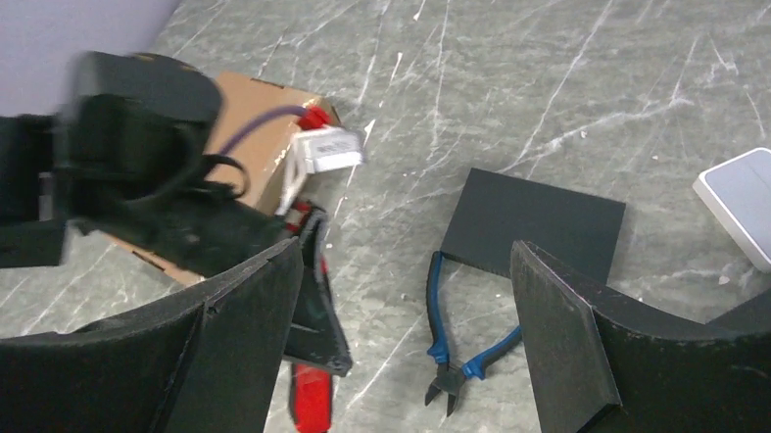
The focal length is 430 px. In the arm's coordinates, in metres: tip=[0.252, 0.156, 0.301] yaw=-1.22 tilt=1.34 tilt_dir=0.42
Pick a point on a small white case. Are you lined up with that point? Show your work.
Small white case: at (765, 207)
Going straight down, the gripper lands at: (501, 346)
Offset right in the image: about 0.243 m
Offset up in the image: about 0.109 m
Image right, in the arm's axes = (cos(yaw), sin(yaw)) = (cos(-1.22), sin(-1.22)) = (0.344, -0.939)
Image up, in the arm's axes = (-sin(yaw), cos(yaw)) = (0.939, 0.344)
Move = offset right * image right + offset up * image up = 0.243 * (0.344, -0.939) + 0.109 * (0.939, 0.344) = (0.186, -0.191) m
Goal = tip + move = (0.252, 0.156) + (0.186, -0.191) = (0.438, -0.035) m
Distance to move = sqrt(0.186^2 + (-0.191)^2) = 0.267 m
Lined up (within 0.02 m)? 0.267 >= 0.02, so no
